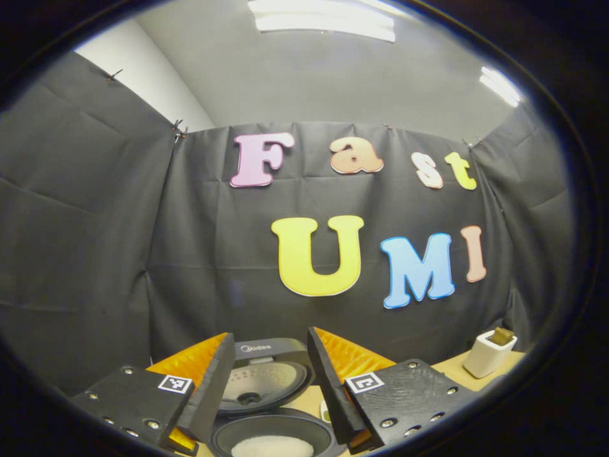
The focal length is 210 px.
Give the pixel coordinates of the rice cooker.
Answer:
(226, 438)

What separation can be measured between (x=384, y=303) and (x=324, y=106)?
2656 mm

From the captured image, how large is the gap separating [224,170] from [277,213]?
0.364 meters

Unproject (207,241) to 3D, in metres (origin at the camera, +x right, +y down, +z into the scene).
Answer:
(-0.374, 0.058, 0.715)

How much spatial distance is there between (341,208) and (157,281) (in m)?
0.817

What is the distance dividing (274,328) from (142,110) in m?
1.327

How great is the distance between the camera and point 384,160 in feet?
3.016

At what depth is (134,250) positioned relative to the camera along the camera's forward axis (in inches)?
22.83

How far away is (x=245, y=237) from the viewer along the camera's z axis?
0.733 metres

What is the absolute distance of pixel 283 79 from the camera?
69.87 inches

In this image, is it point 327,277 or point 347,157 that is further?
point 347,157

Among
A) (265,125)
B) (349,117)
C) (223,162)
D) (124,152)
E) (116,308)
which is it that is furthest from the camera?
(349,117)

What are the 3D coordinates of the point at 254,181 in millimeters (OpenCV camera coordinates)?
(-211, -235, 837)

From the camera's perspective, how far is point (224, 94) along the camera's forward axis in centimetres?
192.8

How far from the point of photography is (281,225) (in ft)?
2.474

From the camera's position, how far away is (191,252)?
0.682m

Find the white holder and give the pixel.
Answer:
[489, 352]

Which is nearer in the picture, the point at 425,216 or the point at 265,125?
the point at 425,216

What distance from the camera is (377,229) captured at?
78.1cm
